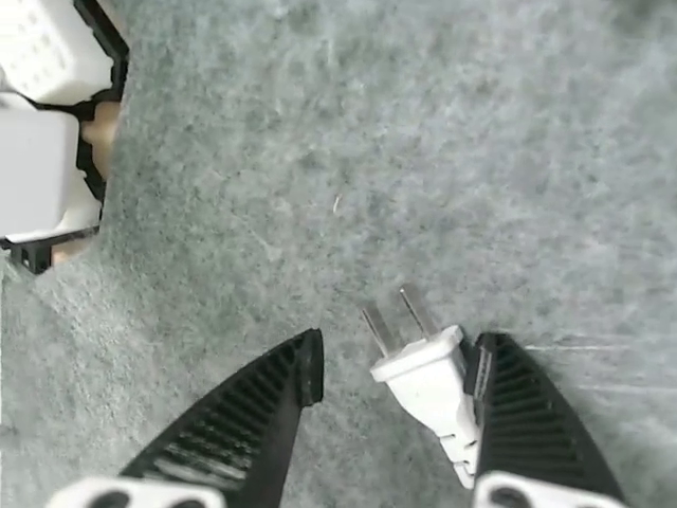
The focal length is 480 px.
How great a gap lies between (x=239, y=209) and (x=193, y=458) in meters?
0.09

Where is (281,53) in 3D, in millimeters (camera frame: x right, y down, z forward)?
(-18, -56, 132)

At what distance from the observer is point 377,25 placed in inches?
4.62

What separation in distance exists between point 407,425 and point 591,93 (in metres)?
0.10

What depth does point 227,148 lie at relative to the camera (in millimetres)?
149

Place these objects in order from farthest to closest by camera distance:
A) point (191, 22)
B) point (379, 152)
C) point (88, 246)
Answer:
point (88, 246) → point (191, 22) → point (379, 152)

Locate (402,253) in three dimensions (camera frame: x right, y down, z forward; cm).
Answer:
(1.5, 0.0, 12.8)

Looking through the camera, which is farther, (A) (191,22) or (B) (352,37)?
(A) (191,22)

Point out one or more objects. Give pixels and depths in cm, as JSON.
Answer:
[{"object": "grey table", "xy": [476, 159], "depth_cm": 11.3}]

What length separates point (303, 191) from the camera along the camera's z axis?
13.9 cm

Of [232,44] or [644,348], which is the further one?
[232,44]

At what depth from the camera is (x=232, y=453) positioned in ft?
0.28

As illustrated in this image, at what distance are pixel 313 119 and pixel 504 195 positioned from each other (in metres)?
0.06

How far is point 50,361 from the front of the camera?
235 mm

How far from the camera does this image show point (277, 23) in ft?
0.43

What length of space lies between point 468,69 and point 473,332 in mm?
64

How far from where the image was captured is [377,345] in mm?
138

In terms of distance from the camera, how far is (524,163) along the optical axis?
108 mm
